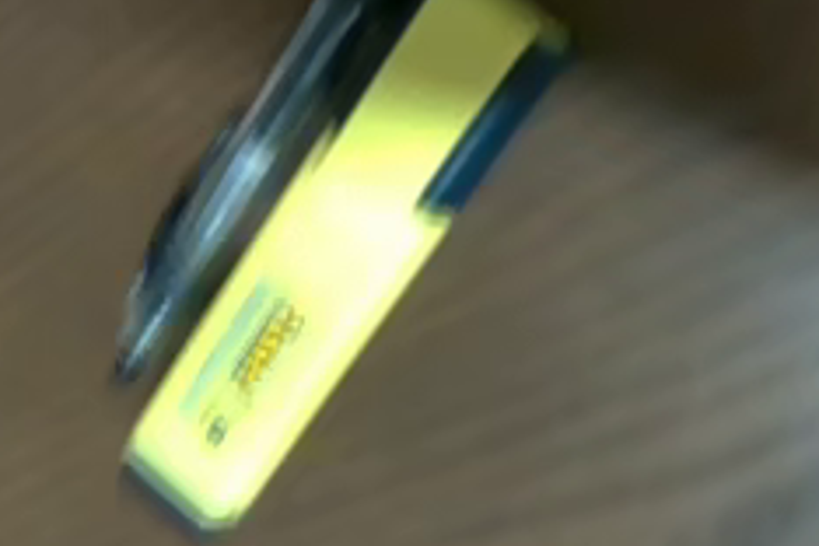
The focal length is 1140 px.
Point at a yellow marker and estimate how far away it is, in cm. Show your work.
Position in the image: (383, 183)
Edge pixels: (276, 200), (401, 290)
Apparent size = √((401 − 276)² + (290 − 200)²) = 154 px
Real size ≈ 2.5 cm
Depth = focal length × real size / apparent size = 1140 × 2.5 / 154 = 18.5 cm
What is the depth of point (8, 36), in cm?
20.4
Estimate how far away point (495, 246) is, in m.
0.187
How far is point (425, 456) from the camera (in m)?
0.204
